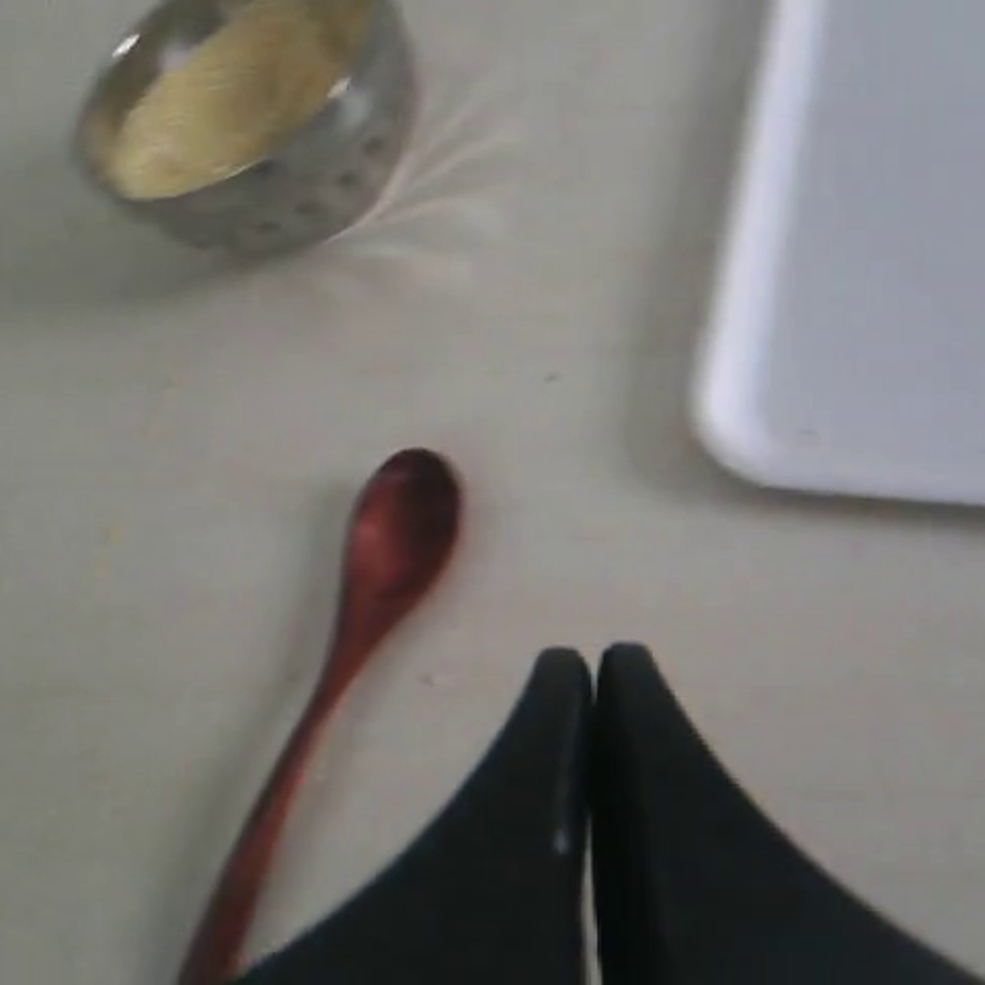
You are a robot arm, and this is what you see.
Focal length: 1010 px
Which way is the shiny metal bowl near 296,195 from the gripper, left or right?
left
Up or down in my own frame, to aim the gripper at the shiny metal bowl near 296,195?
up
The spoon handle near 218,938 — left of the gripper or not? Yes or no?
yes
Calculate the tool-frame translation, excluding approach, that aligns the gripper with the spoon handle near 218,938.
10.3 cm left, 15.2 cm down
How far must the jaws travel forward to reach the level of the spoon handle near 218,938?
11.6 cm
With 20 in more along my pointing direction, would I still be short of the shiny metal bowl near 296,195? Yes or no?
no
